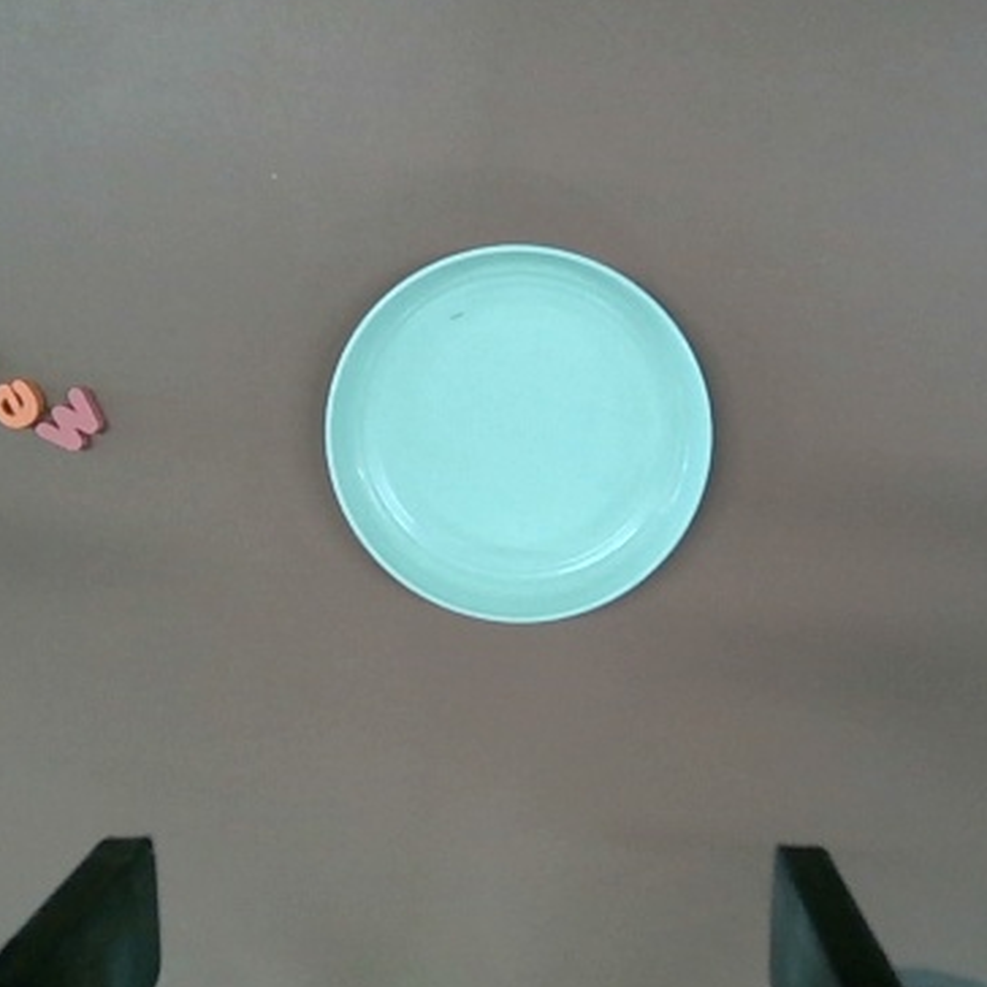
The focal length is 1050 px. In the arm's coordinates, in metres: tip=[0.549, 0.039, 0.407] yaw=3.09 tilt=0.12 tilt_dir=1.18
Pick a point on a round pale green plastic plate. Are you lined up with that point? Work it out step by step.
Round pale green plastic plate: pixel (516, 413)
Spot straight below the gripper: (546, 423)
Error right in the picture ≈ -0.015 m
Error up in the picture ≈ 0.005 m
Picture right, in the arm's axes = (cos(yaw), sin(yaw)) = (cos(3.09), sin(3.09)) = (-0.999, 0.052)
Picture up, in the arm's axes = (-sin(yaw), cos(yaw)) = (-0.052, -0.999)
Move = error right × picture right + error up × picture up = -0.015 × (-0.999, 0.052) + 0.005 × (-0.052, -0.999) = (0.015, -0.006) m
New position = tip + move = (0.549, 0.039) + (0.015, -0.006) = (0.564, 0.033) m
Length of the move = √(0.015² + (-0.006)²) = 0.016 m
Lined up (within 0.02 m)? 0.016 < 0.02, so yes
